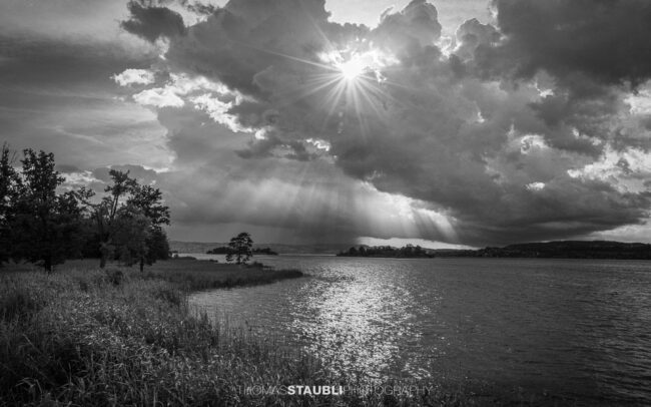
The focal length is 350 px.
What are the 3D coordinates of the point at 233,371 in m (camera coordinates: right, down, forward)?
(-3.00, 5.48, 11.52)

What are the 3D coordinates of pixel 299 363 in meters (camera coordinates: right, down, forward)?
(-1.09, 6.83, 15.06)

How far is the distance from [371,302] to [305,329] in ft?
73.6

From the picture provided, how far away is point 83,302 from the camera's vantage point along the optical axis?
57.9ft

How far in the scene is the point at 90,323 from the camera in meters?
13.1

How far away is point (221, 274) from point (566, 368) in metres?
58.7

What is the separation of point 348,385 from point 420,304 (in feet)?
125

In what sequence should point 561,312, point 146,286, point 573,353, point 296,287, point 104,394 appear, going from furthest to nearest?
point 296,287 → point 561,312 → point 146,286 → point 573,353 → point 104,394

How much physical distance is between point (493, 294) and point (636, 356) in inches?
1575

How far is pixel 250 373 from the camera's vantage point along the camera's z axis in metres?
12.0

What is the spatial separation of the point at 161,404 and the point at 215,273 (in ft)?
209

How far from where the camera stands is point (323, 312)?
3938cm

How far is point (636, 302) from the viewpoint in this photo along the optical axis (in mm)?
56469

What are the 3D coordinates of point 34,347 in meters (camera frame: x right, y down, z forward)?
(-9.28, 4.58, 11.24)

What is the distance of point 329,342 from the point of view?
25547mm

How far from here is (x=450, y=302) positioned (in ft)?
168

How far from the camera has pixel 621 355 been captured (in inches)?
990

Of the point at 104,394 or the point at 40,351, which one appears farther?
the point at 40,351

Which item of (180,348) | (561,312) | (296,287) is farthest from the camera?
(296,287)

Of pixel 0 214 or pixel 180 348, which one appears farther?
pixel 0 214

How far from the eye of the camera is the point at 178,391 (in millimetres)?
9531

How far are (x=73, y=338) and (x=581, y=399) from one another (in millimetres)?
21924

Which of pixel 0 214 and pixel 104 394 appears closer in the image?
pixel 104 394
